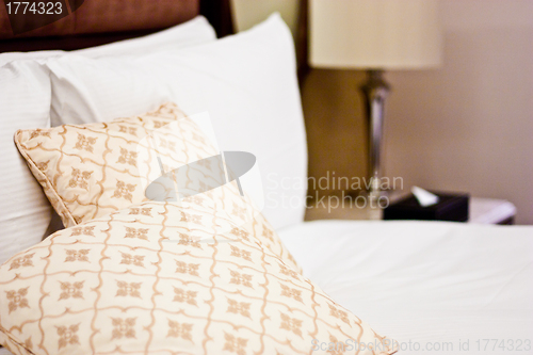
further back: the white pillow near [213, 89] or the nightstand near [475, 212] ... nightstand
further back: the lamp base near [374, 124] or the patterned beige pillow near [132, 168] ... lamp base
